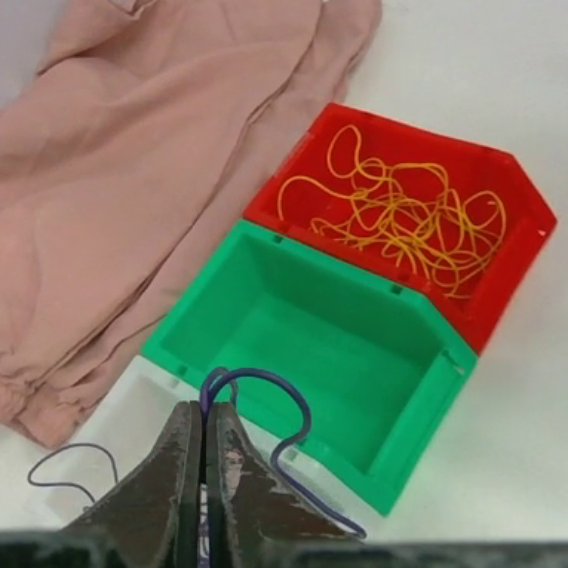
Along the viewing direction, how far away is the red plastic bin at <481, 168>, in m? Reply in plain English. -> Along the camera's viewing axis, the red plastic bin at <481, 168> is 0.431 m out.
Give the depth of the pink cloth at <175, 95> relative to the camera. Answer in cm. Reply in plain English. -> The estimated depth of the pink cloth at <175, 95> from the camera is 60.8 cm.
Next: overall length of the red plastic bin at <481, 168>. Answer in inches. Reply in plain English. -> A ruler laid along the red plastic bin at <481, 168> would read about 7.1 in.
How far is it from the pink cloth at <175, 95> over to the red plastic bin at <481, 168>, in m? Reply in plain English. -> The Euclidean distance from the pink cloth at <175, 95> to the red plastic bin at <481, 168> measures 0.302 m.
